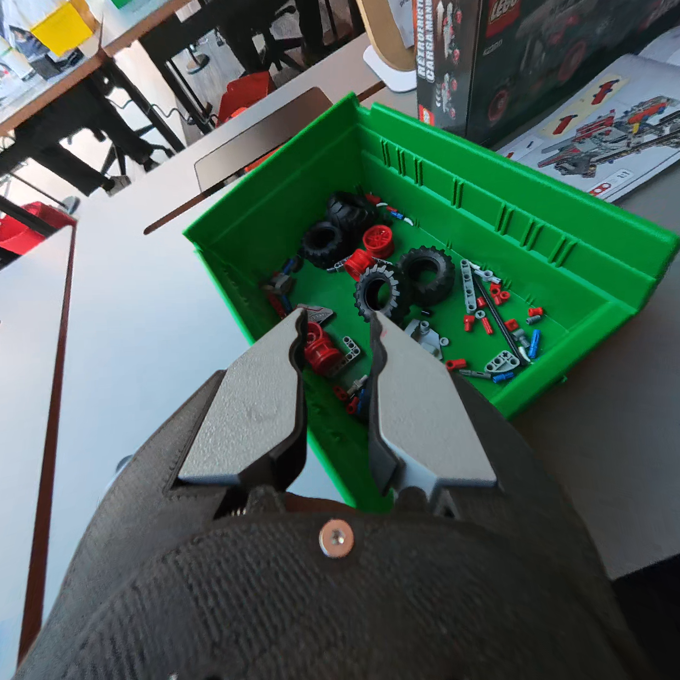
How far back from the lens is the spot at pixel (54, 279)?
The spot at pixel (54, 279) is at a depth of 508 mm.
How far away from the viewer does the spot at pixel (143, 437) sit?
Looking through the camera, the spot at pixel (143, 437) is about 319 mm away.
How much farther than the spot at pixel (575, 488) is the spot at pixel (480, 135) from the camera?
The depth gap between the spot at pixel (575, 488) and the farther spot at pixel (480, 135) is 111 mm.
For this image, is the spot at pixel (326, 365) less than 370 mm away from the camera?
yep
